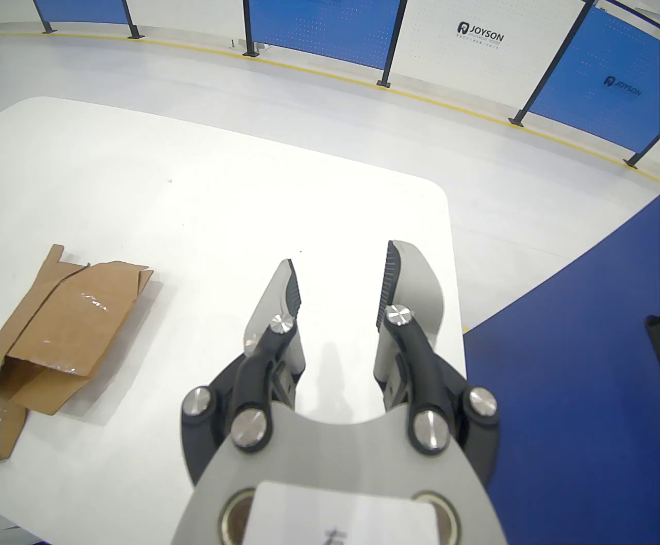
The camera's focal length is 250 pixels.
In terms of distance to the camera, between the spot at <391, 151> and the spot at <568, 428> the larger belongs to the spot at <391, 151>.
A straight line from the spot at <584, 128> to the spot at <391, 151> would be 7.3 feet long.
The straight-line distance between the spot at <196, 286> and the spot at <489, 145> is 8.8 feet.
